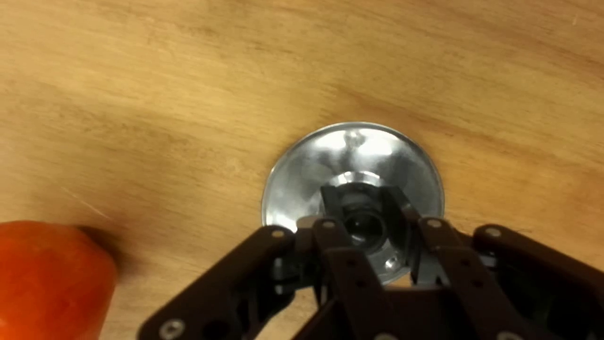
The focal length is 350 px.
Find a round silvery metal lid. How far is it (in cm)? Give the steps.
Pixel: (355, 151)
Edges: (267, 182), (434, 165)
Apparent span = √((434 − 267)² + (182 − 165)²) = 168 px
Physical span ≈ 8.8 cm
Depth = focal length × physical span ÷ apparent span = 350 × 8.8 ÷ 168 = 18.3 cm
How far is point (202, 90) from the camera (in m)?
0.178
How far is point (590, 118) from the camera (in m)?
0.180
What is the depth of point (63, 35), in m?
0.170
